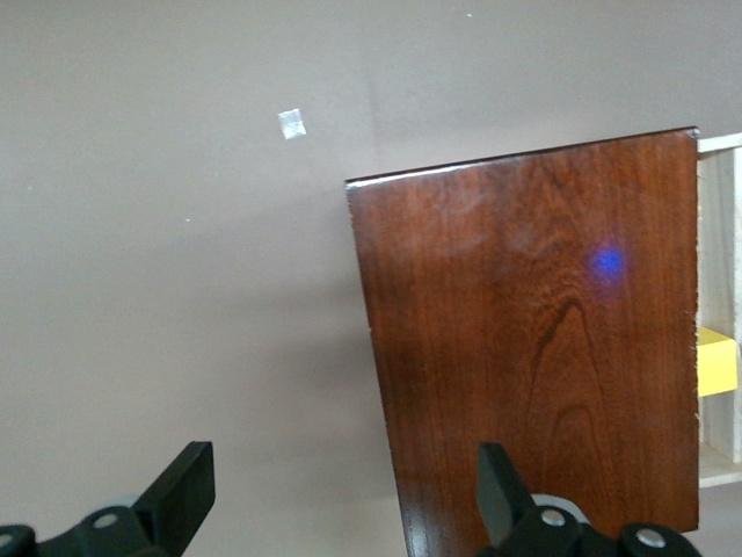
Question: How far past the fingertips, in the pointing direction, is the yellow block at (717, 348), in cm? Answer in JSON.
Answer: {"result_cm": 23.3}

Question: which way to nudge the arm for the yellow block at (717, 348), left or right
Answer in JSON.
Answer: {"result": "right"}

